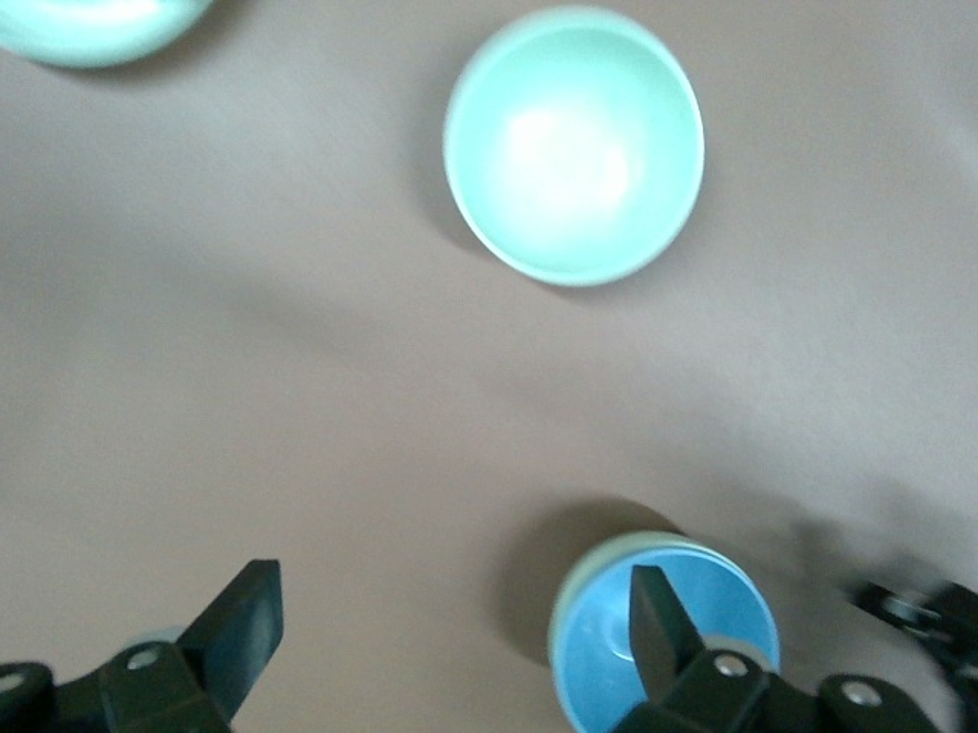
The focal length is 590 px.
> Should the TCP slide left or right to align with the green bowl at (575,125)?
right
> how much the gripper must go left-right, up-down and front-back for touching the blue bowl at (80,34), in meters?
0.225 left / 0.239 up / 0.192 forward
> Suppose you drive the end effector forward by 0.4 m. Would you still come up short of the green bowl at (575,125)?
No.
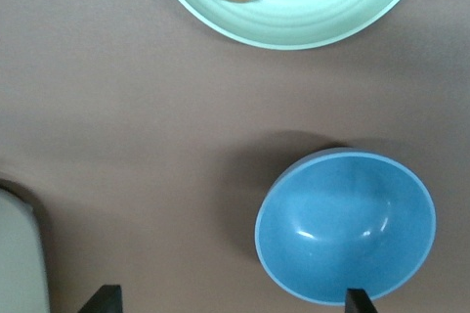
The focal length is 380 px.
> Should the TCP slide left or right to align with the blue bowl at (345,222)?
right
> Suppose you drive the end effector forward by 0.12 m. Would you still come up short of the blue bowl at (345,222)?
Yes.
